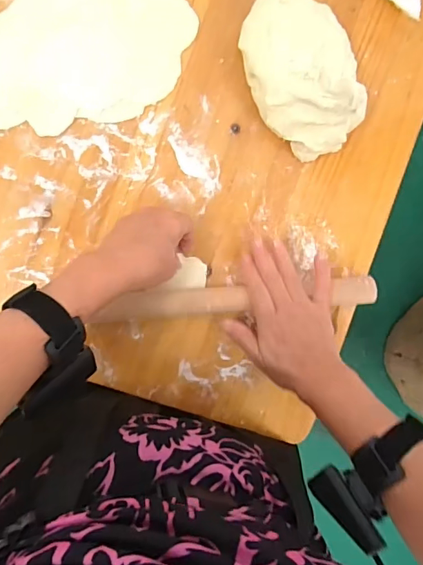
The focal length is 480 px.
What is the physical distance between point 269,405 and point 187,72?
0.354m

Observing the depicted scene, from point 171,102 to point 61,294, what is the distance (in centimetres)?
24.0

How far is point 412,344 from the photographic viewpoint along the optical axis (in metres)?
1.206

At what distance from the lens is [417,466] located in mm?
384

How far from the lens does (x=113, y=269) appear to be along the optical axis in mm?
369

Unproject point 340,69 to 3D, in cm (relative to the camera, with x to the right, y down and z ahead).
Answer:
(11.9, -20.0, 45.0)

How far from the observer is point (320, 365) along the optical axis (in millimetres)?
447

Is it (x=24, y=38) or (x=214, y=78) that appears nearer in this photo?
(x=24, y=38)

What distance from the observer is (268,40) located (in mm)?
429

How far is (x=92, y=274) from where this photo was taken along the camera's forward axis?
360mm

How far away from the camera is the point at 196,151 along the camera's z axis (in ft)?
1.583

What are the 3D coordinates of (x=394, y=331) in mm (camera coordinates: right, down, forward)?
(484, 127, 1320)

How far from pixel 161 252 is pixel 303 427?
0.259 m

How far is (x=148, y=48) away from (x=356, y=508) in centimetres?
45.2

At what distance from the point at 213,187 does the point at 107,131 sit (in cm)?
12.0

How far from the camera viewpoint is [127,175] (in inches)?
18.63

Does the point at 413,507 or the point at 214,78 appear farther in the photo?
the point at 214,78

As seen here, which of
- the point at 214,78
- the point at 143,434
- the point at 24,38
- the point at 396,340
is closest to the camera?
the point at 143,434

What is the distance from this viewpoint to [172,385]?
502 mm

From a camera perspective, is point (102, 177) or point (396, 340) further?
point (396, 340)

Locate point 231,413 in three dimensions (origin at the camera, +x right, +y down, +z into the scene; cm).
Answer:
(1.9, 13.6, 51.1)

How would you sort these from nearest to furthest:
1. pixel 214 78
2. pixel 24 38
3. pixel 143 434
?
pixel 143 434 < pixel 24 38 < pixel 214 78

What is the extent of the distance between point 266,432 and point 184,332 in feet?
0.459
